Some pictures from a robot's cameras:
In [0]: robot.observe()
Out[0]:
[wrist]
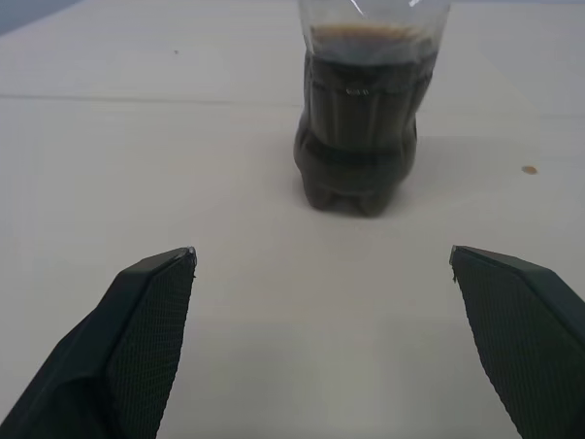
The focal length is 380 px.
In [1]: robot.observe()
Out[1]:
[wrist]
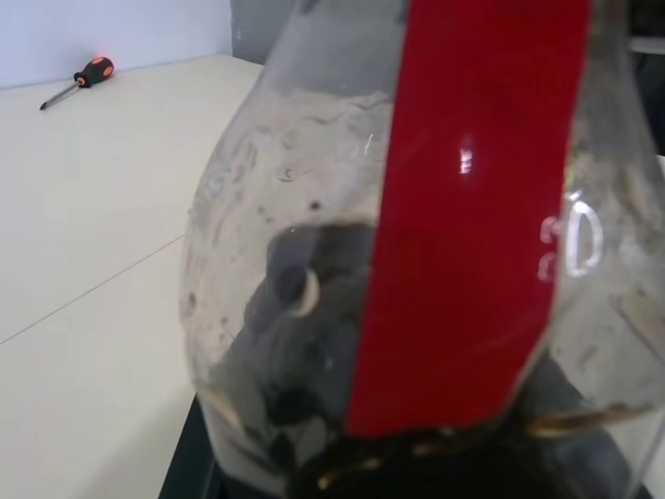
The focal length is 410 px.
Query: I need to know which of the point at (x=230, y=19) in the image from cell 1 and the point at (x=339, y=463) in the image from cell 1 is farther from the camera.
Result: point at (x=230, y=19) in the image from cell 1
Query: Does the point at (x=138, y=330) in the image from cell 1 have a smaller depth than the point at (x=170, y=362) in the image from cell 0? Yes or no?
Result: No
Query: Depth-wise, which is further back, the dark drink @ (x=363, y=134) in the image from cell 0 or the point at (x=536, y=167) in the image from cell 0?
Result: point at (x=536, y=167) in the image from cell 0
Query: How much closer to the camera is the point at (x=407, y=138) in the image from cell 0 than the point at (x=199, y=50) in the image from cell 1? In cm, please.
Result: 56
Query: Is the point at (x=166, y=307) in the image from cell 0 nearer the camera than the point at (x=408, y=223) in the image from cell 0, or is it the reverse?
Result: point at (x=166, y=307) in the image from cell 0
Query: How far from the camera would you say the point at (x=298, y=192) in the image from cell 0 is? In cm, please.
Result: 22
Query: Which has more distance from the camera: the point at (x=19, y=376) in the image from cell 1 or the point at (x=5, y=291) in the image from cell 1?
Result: point at (x=5, y=291) in the image from cell 1
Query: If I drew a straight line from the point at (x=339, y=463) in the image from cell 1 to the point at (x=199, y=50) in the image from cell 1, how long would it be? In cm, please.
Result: 84
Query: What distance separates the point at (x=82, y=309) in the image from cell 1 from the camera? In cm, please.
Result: 23
